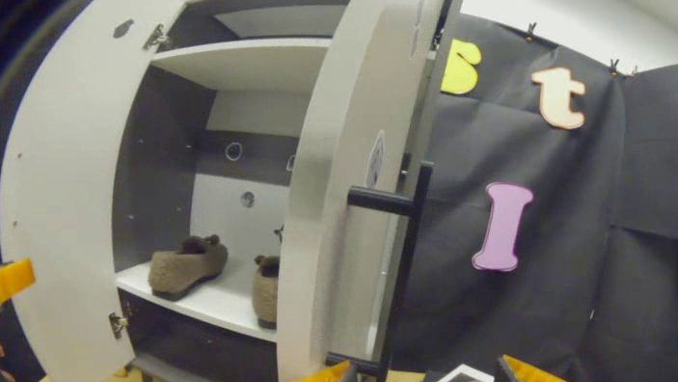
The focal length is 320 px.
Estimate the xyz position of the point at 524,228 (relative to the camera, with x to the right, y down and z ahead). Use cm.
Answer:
(51.7, 10.6, 74.9)

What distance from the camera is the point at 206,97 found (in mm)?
691

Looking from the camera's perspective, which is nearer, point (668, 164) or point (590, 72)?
point (668, 164)

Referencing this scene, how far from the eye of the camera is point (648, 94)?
54.0 centimetres

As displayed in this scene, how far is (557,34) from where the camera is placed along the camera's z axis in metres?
0.754

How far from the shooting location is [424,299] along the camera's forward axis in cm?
82.0

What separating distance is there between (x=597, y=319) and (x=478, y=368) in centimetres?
43.7

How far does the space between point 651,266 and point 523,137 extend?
0.568m

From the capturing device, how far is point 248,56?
452mm

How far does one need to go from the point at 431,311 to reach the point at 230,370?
0.603m

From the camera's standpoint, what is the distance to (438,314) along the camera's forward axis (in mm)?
805

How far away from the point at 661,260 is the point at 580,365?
0.492 meters

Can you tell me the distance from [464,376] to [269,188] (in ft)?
2.160

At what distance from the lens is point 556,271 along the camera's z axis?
71.0cm

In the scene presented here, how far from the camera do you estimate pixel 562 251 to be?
2.331ft

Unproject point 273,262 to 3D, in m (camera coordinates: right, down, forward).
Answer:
(-0.110, 0.126, 0.481)

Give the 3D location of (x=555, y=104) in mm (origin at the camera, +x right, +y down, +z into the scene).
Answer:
(628, -341, 745)

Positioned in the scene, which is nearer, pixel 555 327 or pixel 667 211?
pixel 667 211

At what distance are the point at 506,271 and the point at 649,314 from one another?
1.514 feet

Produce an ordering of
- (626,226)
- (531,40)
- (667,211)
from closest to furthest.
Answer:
(667,211), (626,226), (531,40)

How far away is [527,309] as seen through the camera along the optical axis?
0.726m

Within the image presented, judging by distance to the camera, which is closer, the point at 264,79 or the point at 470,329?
the point at 264,79

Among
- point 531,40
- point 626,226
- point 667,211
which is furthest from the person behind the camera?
point 531,40
